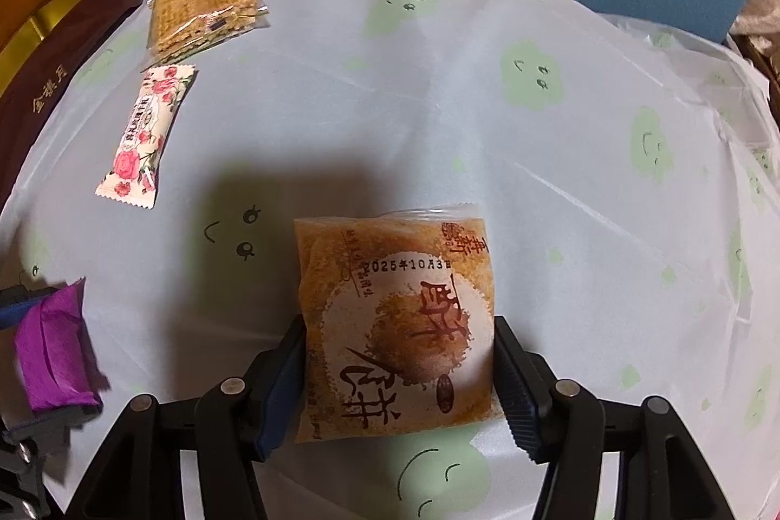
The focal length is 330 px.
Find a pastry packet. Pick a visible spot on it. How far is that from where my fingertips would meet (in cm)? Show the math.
Where the fingertips would meet: pixel (401, 322), depth: about 12.9 cm
Pastry packet: pixel (396, 292), depth: about 10.3 cm
Forward = object depth - fingertip depth = 10.3 - 12.9 = -2.6 cm
Right of the fingertips: about -0.2 cm
Down from the fingertips: about -1.7 cm
Distance = sqrt(forward^2 + right^2 + down^2) = sqrt((-2.6)^2 + (-0.2)^2 + (-1.7)^2) = 3.1 cm
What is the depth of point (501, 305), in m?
0.13
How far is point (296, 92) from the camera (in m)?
0.15
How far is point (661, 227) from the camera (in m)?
0.15
